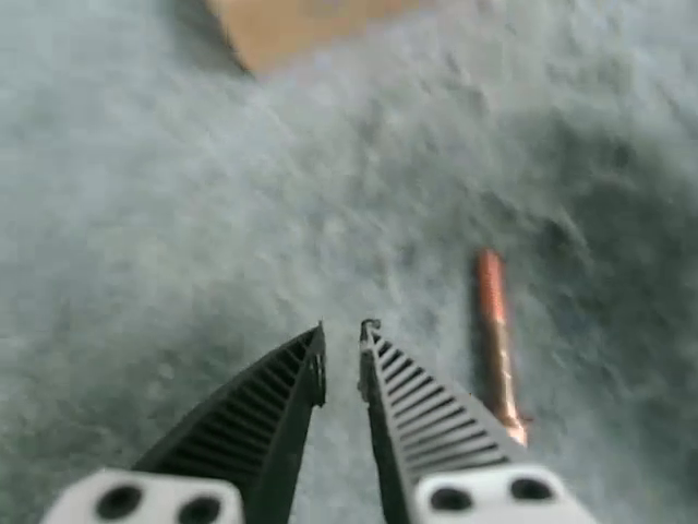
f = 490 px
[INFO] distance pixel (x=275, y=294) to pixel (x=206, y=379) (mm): 47
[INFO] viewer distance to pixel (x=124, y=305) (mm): 227
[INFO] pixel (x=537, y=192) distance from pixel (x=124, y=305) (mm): 189
